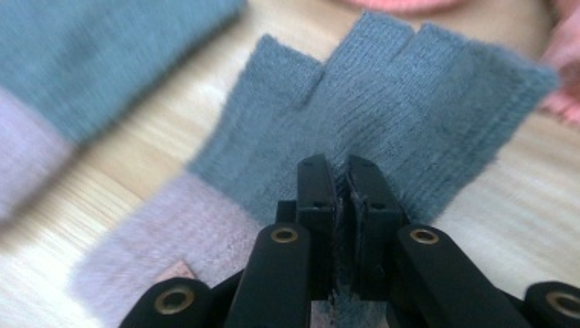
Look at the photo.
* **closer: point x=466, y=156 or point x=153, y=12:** point x=466, y=156
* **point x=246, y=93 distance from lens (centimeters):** 11.8
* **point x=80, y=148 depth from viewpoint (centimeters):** 14.2
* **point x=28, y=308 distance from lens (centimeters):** 12.0
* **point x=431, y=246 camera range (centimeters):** 6.6
